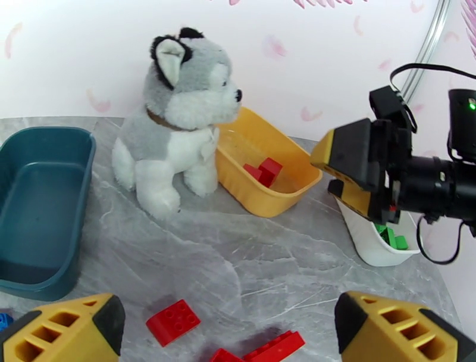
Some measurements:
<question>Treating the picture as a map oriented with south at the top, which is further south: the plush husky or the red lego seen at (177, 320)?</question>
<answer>the plush husky</answer>
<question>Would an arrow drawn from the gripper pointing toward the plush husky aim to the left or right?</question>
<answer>left</answer>
